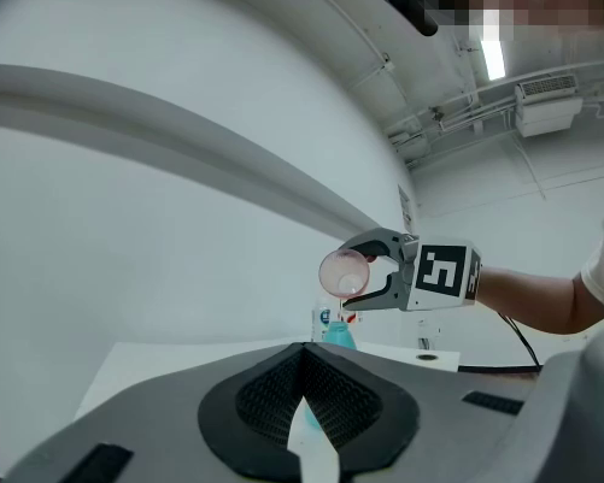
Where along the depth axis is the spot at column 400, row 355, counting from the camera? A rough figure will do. 462 mm.
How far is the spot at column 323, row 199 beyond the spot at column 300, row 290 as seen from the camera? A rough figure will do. 156 mm.
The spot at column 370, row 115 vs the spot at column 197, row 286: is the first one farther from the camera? Yes.
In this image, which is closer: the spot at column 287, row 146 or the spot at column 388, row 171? The spot at column 287, row 146.
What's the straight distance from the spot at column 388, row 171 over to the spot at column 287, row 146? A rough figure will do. 1471 mm.
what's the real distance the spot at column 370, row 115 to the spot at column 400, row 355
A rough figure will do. 2468 mm.
